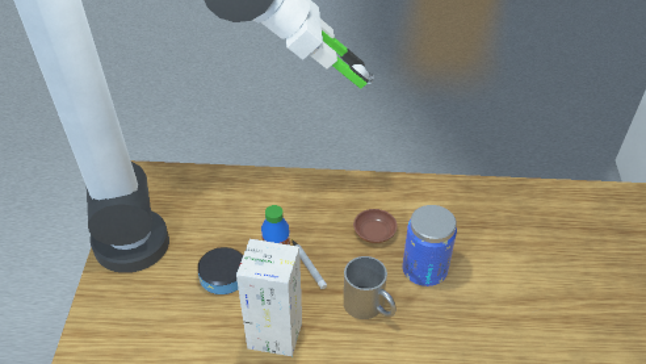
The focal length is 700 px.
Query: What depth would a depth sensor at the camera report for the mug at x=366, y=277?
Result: The range from the camera to the mug at x=366, y=277 is 4.0 feet.
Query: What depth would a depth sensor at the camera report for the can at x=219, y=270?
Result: The range from the camera to the can at x=219, y=270 is 4.0 feet.
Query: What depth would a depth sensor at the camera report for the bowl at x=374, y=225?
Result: The range from the camera to the bowl at x=374, y=225 is 4.4 feet.
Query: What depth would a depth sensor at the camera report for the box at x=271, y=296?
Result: The range from the camera to the box at x=271, y=296 is 3.4 feet.
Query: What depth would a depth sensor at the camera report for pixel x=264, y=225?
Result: The range from the camera to pixel x=264, y=225 is 4.0 feet.
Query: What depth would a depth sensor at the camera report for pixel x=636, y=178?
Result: The range from the camera to pixel x=636, y=178 is 7.3 feet.
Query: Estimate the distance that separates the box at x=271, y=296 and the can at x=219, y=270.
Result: Measured in 3D, the distance from the box at x=271, y=296 to the can at x=219, y=270 is 0.7 feet.
